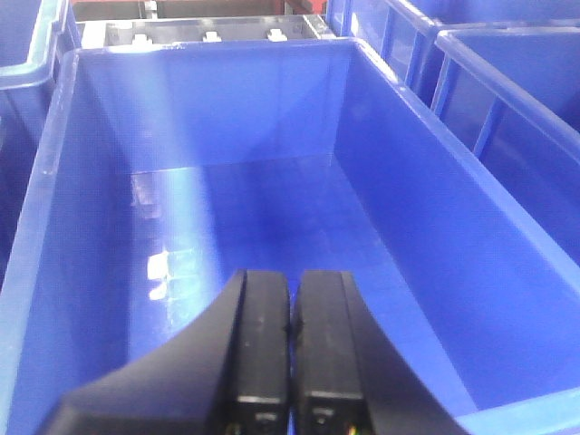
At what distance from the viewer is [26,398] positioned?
230mm

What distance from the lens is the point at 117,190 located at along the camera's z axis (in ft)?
1.87

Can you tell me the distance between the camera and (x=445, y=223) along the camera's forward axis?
0.40 m

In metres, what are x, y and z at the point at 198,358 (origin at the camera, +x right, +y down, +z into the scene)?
(-0.014, 0.027, 0.077)

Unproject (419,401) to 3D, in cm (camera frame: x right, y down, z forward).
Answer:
(2.2, 3.1, 7.0)

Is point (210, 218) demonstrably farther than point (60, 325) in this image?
Yes

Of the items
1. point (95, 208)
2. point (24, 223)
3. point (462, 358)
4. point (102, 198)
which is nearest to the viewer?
point (24, 223)

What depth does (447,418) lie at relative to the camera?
65 millimetres

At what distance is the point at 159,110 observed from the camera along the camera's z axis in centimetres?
54.8

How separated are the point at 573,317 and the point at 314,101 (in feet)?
1.31

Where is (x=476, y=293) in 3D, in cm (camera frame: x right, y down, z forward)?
(16.4, 7.8, 37.2)

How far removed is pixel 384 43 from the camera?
29.16 inches

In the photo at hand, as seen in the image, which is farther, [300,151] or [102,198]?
[300,151]

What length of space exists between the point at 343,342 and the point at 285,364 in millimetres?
12

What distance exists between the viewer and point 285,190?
23.33 inches

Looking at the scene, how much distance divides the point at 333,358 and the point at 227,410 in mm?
21

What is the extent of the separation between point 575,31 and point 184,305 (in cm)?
65.5

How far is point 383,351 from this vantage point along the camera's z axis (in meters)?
0.09

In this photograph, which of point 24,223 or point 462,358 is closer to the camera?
point 24,223

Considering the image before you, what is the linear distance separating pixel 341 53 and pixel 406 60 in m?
0.17

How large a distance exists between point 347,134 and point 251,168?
13.9cm

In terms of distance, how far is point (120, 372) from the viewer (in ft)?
0.23

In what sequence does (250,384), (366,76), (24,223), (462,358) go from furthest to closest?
(366,76) → (462,358) → (24,223) → (250,384)
